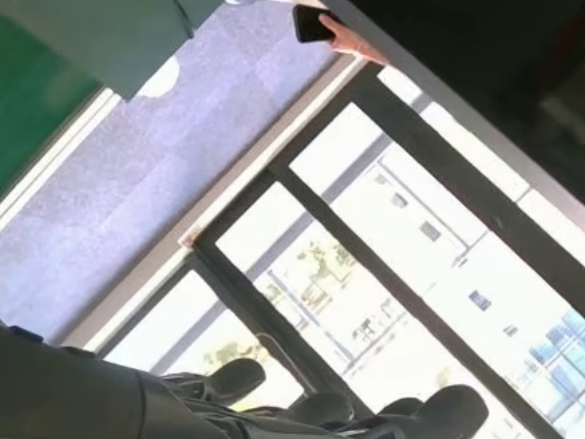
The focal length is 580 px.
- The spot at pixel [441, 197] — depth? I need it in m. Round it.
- 2.99 metres.
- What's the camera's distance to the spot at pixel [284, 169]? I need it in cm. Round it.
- About 320 centimetres from the camera.
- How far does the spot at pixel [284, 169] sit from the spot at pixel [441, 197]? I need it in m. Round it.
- It's about 0.86 metres.
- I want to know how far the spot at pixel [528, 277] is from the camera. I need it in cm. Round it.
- Around 285 centimetres.
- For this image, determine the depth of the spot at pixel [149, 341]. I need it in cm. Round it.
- Looks like 333 centimetres.
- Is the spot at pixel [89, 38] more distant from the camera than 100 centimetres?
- no
